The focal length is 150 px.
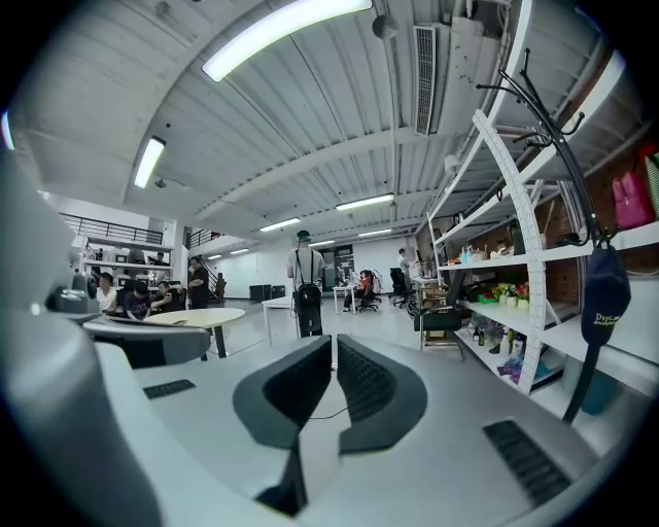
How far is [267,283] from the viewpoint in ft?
17.724

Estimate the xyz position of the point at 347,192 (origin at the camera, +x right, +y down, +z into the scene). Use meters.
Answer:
(0.431, -1.509, 3.463)

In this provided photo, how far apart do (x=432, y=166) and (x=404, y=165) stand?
24.76 inches

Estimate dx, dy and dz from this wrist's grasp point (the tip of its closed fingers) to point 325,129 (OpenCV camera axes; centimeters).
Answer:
(-3.4, -177.2, 163.3)

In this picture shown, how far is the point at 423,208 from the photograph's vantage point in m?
4.450

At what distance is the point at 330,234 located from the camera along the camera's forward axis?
224.87 inches

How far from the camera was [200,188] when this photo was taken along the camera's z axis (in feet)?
8.244

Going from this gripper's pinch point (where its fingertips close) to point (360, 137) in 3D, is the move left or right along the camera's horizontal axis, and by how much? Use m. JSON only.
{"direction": "right", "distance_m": 0.456}

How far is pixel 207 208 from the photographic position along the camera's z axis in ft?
10.593

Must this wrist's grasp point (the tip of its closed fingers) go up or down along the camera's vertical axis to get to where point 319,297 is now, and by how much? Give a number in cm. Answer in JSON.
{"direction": "down", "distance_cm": 44.6}

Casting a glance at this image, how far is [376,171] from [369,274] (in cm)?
275.2

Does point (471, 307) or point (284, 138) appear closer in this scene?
point (471, 307)

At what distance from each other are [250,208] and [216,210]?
0.845 metres

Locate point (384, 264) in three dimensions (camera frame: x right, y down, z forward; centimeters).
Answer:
(198.0, 22.3, 537.1)

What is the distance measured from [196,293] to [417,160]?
4850 mm

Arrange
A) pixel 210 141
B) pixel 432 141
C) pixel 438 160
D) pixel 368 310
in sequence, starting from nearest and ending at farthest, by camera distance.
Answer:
pixel 210 141, pixel 432 141, pixel 438 160, pixel 368 310

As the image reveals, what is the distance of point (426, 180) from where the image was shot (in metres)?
2.949

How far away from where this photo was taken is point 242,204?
11.245ft

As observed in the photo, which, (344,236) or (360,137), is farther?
(344,236)

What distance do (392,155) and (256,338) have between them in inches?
151.82

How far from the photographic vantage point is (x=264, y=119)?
1.465 m

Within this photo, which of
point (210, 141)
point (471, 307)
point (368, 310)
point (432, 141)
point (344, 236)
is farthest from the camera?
point (344, 236)

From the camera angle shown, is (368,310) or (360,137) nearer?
(360,137)

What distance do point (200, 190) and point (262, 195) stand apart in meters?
1.349

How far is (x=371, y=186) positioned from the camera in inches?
127.68

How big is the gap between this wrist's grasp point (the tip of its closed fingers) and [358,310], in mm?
4728

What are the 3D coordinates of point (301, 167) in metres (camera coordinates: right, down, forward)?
(-0.434, -1.418, 2.226)
